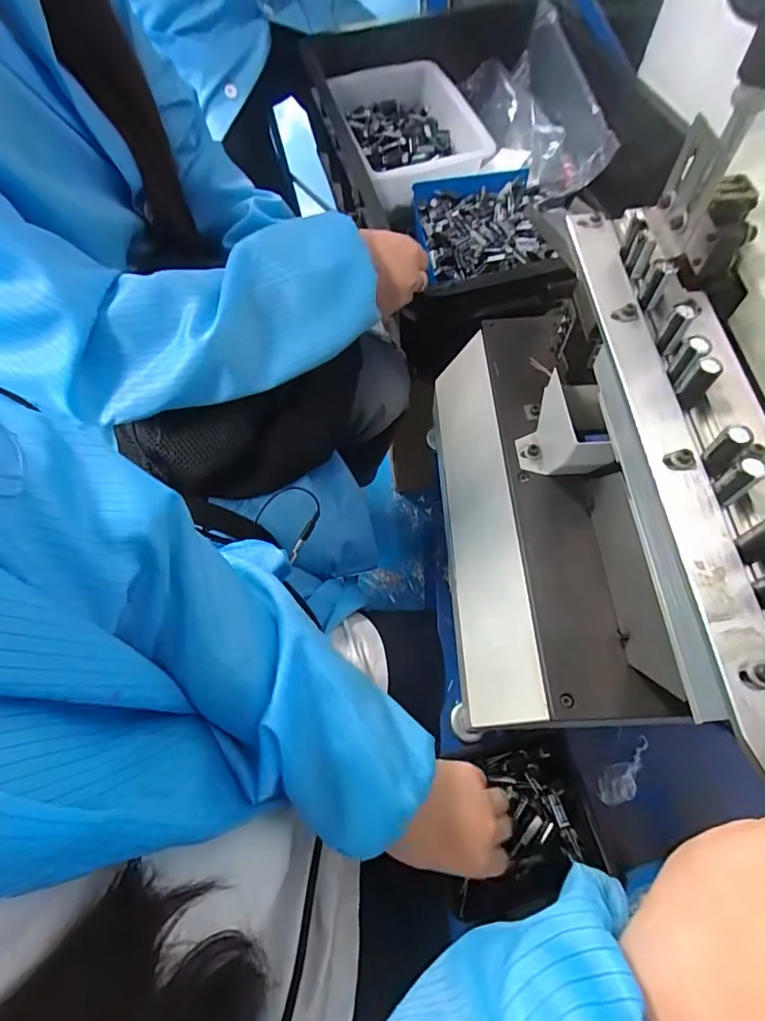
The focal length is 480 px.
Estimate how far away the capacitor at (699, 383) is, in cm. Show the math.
Edges: (718, 360), (680, 406)
True size ≈ 3.1 cm
Apparent size = √((718 - 680)² + (406 - 360)²) = 60 px
Distance = focal length × true size / apparent size = 480 × 3.1 / 60 = 24.8 cm
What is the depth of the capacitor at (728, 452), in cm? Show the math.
Edges: (749, 428), (706, 473)
True size ≈ 2.9 cm
Apparent size = √((749 - 706)² + (473 - 428)²) = 62 px
Distance = focal length × true size / apparent size = 480 × 2.9 / 62 = 22.5 cm
